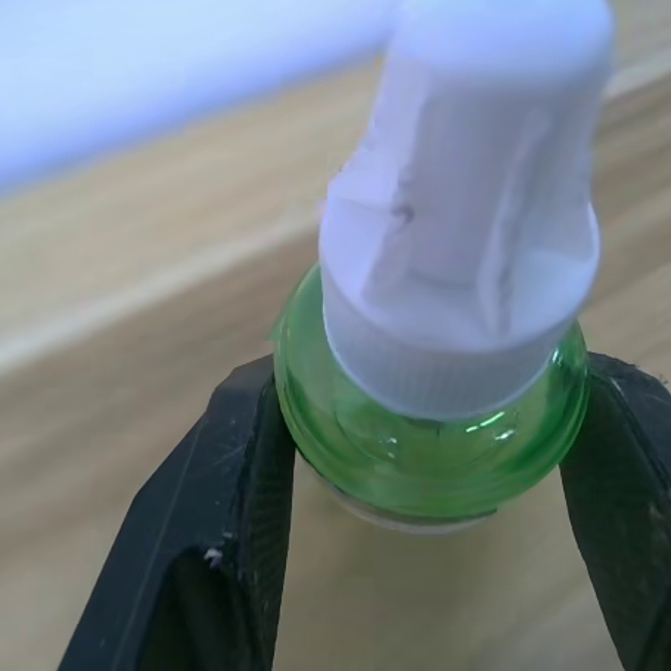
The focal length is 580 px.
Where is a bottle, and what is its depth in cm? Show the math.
Position in the image: (431, 354)
Edge pixels: (321, 234), (597, 255)
Size in pixels = sqrt((597 - 321)^2 + (255 - 234)^2) = 277 px
Real size ≈ 2.8 cm
Depth = focal length * real size / size in pixels = 580 * 2.8 / 277 = 5.9 cm
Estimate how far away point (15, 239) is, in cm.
16.0
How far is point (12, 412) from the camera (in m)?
0.13
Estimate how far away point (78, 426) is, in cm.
13.1
